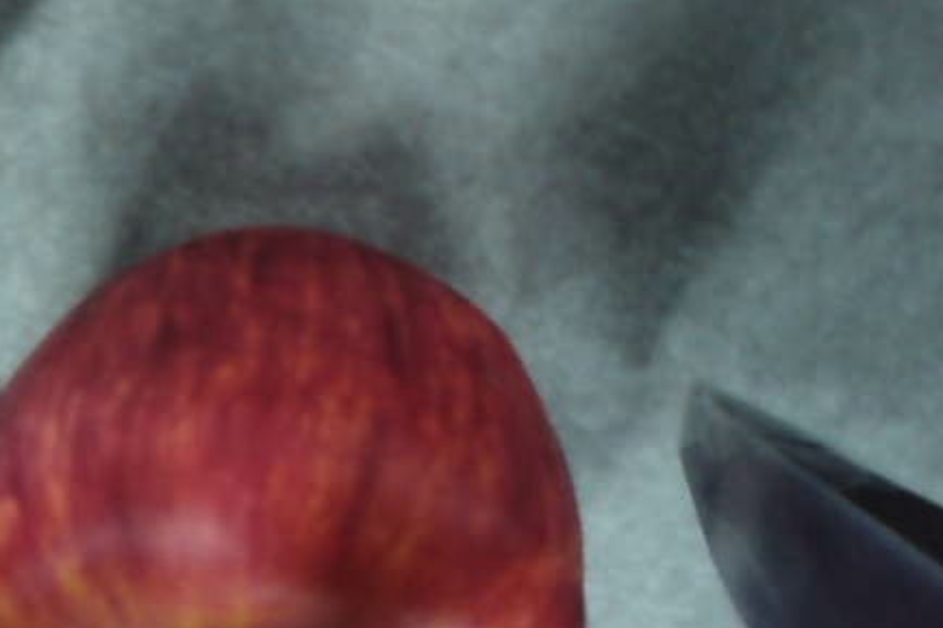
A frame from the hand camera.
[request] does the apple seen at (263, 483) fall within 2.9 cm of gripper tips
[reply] no
